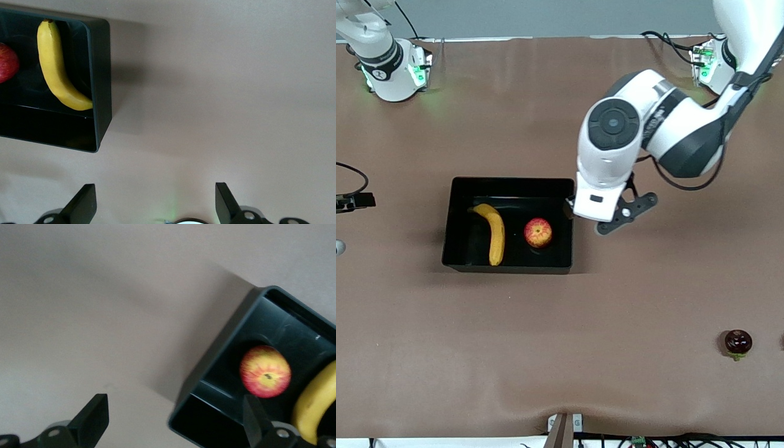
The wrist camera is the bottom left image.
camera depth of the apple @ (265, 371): 32.6 cm.
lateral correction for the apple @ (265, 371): Right.
